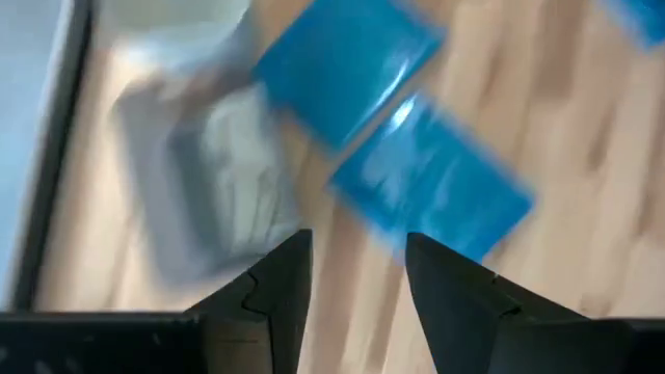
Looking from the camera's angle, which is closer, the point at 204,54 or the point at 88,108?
the point at 204,54

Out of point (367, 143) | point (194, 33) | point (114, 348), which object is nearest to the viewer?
point (114, 348)

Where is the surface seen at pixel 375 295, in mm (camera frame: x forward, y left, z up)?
(367, -44, -115)

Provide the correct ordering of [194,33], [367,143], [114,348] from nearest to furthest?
[114,348] < [194,33] < [367,143]

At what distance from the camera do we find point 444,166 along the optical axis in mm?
364

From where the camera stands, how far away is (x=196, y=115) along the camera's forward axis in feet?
1.134

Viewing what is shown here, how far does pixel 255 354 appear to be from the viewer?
0.054 metres

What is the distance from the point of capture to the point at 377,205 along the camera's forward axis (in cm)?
37.0

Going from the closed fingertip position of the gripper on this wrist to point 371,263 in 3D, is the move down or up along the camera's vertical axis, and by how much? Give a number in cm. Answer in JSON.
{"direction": "down", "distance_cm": 6.1}

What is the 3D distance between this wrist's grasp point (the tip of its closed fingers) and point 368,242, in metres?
0.264

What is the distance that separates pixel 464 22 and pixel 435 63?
56 mm

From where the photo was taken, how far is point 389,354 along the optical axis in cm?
36.3

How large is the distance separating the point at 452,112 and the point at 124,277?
42.1cm

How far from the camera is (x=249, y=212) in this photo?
33.6 centimetres

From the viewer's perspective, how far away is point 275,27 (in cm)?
38.7

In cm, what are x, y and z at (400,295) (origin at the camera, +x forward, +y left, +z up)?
(36.4, -7.1, -11.5)

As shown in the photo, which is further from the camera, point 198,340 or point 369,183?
point 369,183

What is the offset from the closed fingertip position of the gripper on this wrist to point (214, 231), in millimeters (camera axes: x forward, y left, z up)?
(226, 131, -22)

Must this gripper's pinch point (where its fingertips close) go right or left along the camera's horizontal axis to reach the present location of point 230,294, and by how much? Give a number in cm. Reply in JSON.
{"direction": "left", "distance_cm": 3.1}

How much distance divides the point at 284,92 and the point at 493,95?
230mm

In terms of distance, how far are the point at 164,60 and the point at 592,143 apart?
0.442 metres

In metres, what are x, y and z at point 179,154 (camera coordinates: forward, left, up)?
(0.346, 0.161, 0.037)

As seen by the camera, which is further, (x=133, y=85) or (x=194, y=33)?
(x=133, y=85)

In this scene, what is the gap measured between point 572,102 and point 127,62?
508 mm

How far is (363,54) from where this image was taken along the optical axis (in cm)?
37.7

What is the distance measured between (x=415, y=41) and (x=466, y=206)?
191 mm

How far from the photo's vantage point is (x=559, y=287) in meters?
0.350
